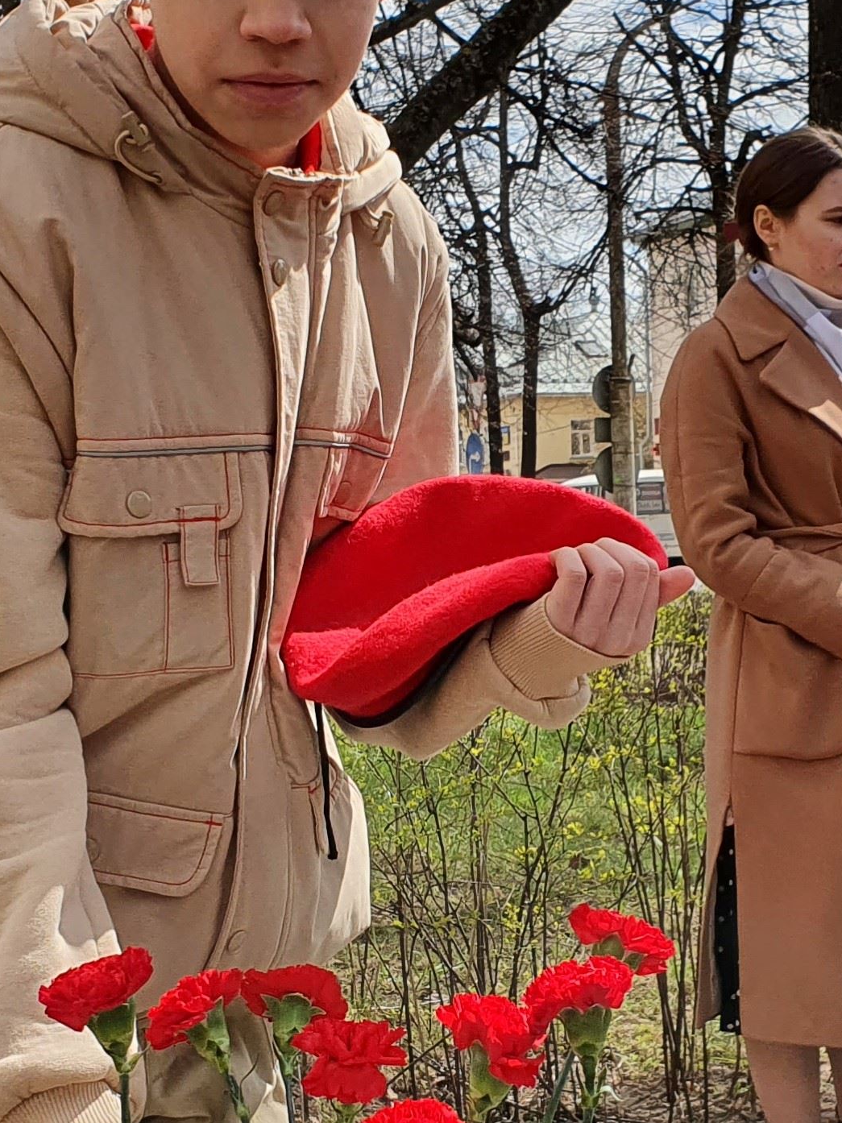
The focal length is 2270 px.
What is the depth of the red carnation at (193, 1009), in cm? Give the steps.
Endpoints: (148, 1044), (240, 971)
Actual span ≈ 7.2 cm
Span in pixels = √((240 − 148)² + (1044 − 971)²) = 117 px
Distance from the camera = focal length × actual span ÷ span in pixels = 2270 × 7.2 ÷ 117 = 139.7 cm
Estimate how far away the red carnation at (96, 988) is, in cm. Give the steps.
Endpoints: (46, 1014), (150, 955)
Actual span ≈ 7.2 cm
Span in pixels = √((150 − 46)² + (1014 − 955)²) = 120 px
Distance from the camera = focal length × actual span ÷ span in pixels = 2270 × 7.2 ÷ 120 = 136.2 cm
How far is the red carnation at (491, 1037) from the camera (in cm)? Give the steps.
Endpoints: (437, 1009), (533, 1087)
Actual span ≈ 7.6 cm
Span in pixels = √((533 − 437)² + (1087 − 1009)²) = 124 px
Distance from the camera = focal length × actual span ÷ span in pixels = 2270 × 7.6 ÷ 124 = 139.1 cm
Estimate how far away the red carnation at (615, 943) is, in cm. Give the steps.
Endpoints: (568, 914), (672, 959)
Actual span ≈ 7.8 cm
Span in pixels = √((672 − 568)² + (959 − 914)²) = 113 px
Distance from the camera = focal length × actual span ÷ span in pixels = 2270 × 7.8 ÷ 113 = 156.7 cm
